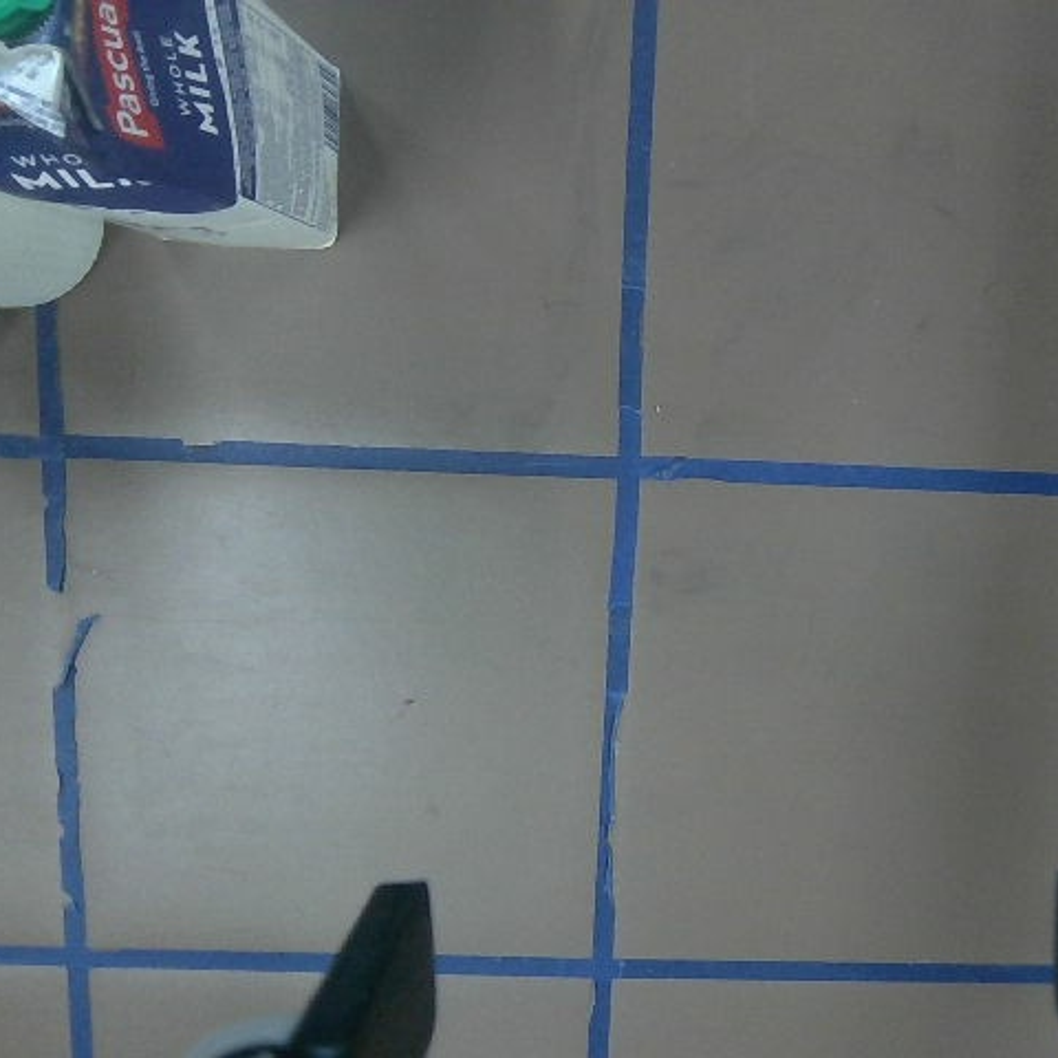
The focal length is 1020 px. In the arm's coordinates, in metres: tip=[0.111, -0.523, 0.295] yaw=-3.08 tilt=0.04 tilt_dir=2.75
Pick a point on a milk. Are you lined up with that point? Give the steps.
Milk: pixel (175, 124)
Going straight down, the gripper lands at: (669, 587)
Offset right in the picture ≈ -0.145 m
Offset up in the picture ≈ 0.161 m
Picture right, in the arm's axes = (cos(yaw), sin(yaw)) = (cos(-3.08), sin(-3.08)) = (-0.998, -0.062)
Picture up, in the arm's axes = (-sin(yaw), cos(yaw)) = (0.062, -0.998)
Move = offset right · picture right + offset up · picture up = -0.145 · (-0.998, -0.062) + 0.161 · (0.062, -0.998) = (0.155, -0.152) m
Goal = tip + move = (0.111, -0.523) + (0.155, -0.152) = (0.266, -0.675) m
Distance to move = √(0.155² + (-0.152)²) = 0.217 m
Lined up (within 0.02 m)? 0.217 ≥ 0.02, so no
